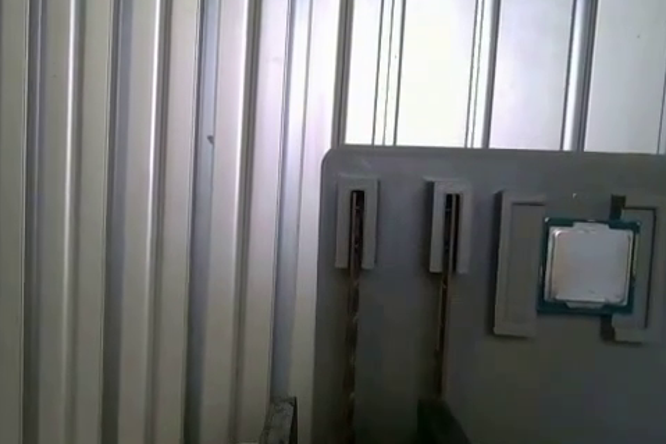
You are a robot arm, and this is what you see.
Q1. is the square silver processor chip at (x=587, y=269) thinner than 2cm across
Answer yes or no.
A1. no

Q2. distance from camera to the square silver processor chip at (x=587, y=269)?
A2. Roughly 21.2cm.

